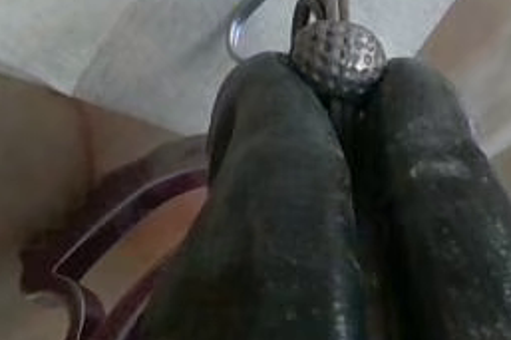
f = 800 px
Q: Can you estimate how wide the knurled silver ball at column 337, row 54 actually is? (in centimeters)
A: 1.4 cm.
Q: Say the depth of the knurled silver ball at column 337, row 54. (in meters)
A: 0.113 m.
